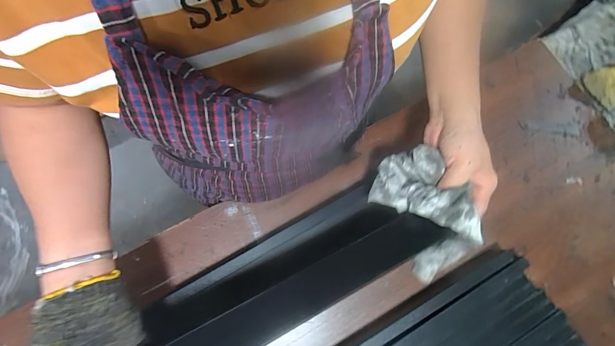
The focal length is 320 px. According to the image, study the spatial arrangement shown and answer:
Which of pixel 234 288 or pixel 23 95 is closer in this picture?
pixel 23 95

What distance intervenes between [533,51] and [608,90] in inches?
5.14

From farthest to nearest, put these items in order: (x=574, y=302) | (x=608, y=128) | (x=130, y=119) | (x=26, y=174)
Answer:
(x=608, y=128) → (x=574, y=302) → (x=26, y=174) → (x=130, y=119)

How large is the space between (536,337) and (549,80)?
419mm

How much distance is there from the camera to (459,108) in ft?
1.154

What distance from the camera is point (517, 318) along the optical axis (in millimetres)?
435

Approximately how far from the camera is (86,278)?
292mm

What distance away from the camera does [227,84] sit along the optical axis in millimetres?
220

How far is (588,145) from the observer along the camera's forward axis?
548mm

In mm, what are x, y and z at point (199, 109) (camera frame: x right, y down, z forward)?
(-78, -45, 228)

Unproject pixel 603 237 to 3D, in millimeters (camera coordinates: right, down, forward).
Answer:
(451, 98, 508)

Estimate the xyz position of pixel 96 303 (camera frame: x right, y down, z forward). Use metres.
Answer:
(-0.189, 0.117, 0.283)

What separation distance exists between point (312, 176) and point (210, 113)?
0.689ft

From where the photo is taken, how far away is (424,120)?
515 mm

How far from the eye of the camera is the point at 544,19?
1.804m

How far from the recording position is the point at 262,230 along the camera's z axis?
0.479 metres

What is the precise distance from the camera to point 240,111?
234 millimetres

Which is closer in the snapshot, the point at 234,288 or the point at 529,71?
the point at 234,288

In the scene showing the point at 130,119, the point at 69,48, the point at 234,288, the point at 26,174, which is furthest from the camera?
the point at 234,288

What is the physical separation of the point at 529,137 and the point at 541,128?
0.027 m

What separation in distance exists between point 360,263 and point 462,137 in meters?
0.168

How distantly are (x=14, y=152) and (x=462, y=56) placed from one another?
18.50 inches

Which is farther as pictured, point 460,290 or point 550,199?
point 550,199
